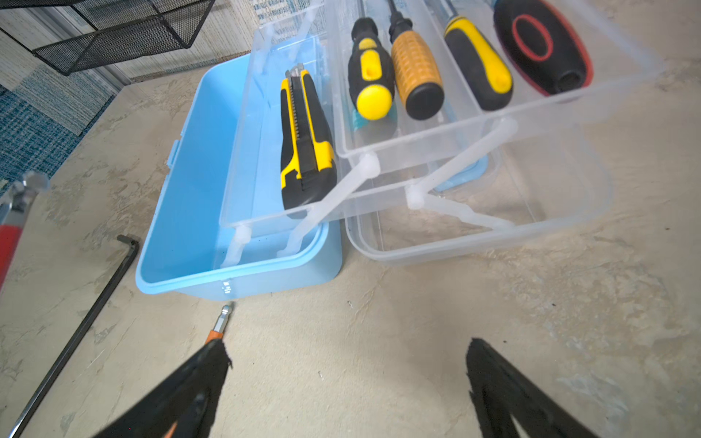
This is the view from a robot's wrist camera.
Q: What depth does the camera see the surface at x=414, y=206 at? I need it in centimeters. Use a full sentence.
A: The surface at x=414, y=206 sits 13.3 cm from the camera.
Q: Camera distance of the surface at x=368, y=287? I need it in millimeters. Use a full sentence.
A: The surface at x=368, y=287 sits 210 mm from the camera.
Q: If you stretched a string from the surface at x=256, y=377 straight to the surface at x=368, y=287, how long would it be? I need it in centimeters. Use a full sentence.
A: The surface at x=368, y=287 lies at a distance from the surface at x=256, y=377 of about 11.4 cm.
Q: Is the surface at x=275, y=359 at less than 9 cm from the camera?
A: Nope.
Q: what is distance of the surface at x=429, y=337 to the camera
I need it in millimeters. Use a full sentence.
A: The surface at x=429, y=337 sits 182 mm from the camera.
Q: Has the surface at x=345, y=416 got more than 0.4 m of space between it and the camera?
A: Nope.
